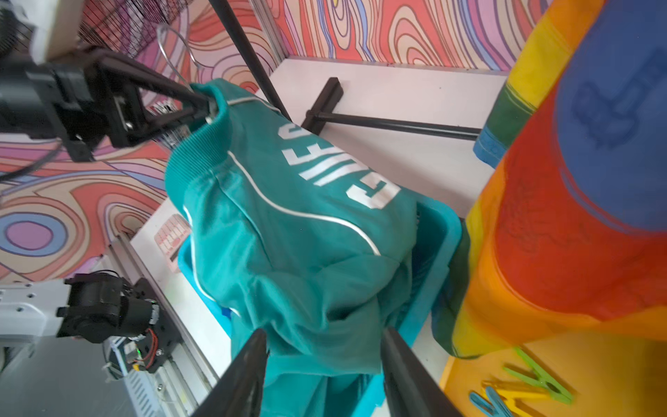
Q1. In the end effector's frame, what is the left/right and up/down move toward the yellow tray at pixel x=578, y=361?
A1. To center the yellow tray at pixel x=578, y=361 on the tool axis, the gripper moves 271 mm to the right and 159 mm down.

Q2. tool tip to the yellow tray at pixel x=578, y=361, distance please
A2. Straight-line range from the fingertips to the yellow tray at pixel x=578, y=361: 328 mm.

